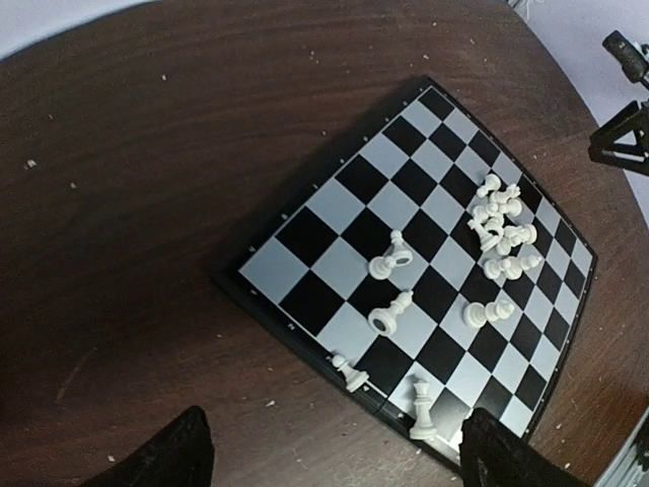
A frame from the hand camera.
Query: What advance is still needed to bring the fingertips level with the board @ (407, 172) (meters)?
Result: 0.204
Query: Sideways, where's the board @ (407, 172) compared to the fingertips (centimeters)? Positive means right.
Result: 5.5
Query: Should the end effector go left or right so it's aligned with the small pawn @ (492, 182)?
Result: right
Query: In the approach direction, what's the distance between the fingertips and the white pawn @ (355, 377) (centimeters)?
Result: 8.8
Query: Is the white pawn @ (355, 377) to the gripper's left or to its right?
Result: right
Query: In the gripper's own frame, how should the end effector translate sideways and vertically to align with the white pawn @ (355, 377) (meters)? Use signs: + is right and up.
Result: 0.011, -0.066
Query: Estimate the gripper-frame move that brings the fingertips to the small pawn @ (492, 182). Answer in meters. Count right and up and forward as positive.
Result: 0.137, 0.030, 0.216
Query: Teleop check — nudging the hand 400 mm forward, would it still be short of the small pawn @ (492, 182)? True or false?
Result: False.
